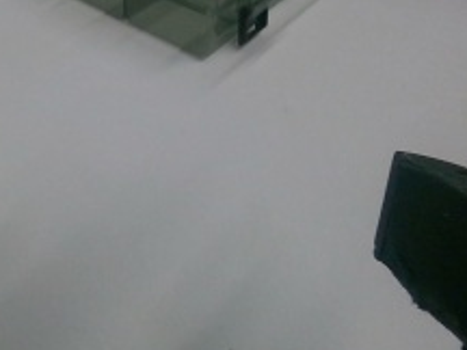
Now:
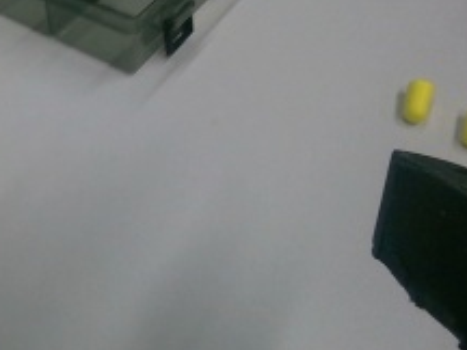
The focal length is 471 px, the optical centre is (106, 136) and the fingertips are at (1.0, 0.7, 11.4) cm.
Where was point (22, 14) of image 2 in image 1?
out of view
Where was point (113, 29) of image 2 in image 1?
[191, 8]
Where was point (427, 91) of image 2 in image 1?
out of view
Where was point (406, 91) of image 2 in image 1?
out of view
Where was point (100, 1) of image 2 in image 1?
out of view
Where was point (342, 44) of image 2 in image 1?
[420, 51]
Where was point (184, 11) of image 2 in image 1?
[262, 1]
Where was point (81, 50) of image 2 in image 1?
[152, 34]
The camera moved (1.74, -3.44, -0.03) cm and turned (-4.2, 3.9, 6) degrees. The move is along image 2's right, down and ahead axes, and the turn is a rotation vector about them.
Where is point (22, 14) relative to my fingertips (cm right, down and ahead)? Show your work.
Match in image 1: out of view, so can't triangulate
Depth: about 30.8 cm
Right of the camera = (x - centre x) * depth / focal length = (22 - 106) * 30.8 / 471 = -5.5 cm
Down from the camera = (y - centre y) * depth / focal length = (14 - 136) * 30.8 / 471 = -8.0 cm
From the fingertips = (right, down, depth) - fingertips = (-5.5, -8.0, 30.8) - (1.0, 0.7, 11.4) = (-6.5, -8.7, 19.4) cm
Between the fingers? no
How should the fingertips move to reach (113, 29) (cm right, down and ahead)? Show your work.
Match in image 1: (191, 8)
Lens distortion: small
With the camera's turn undone = (191, 8) rotated by (4.2, -3.9, -6) degrees = (144, -35)
Parallax in y = -35 - 29 = -64 px
Pixels from centre = -35 - 136 = -171 px
Depth = (focal length * move down - pixels from centre * move ahead) / parallax = (471 * (-3.44) - (-171) * (-0.03)) / (-64) = (-1620.24 - 5.13) / (-64) = -1625.37 / (-64) = 25.4 cm
Right of the camera = (x - centre x) * depth / focal length = (113 - 106) * 25.4 / 471 = 0.4 cm
Down from the camera = (y - centre y) * depth / focal length = (29 - 136) * 25.4 / 471 = -5.8 cm
From the fingertips = (right, down, depth) - fingertips = (0.4, -5.8, 25.4) - (1.0, 0.7, 11.4) = (-0.6, -6.5, 14.0) cm
Between the fingers? no
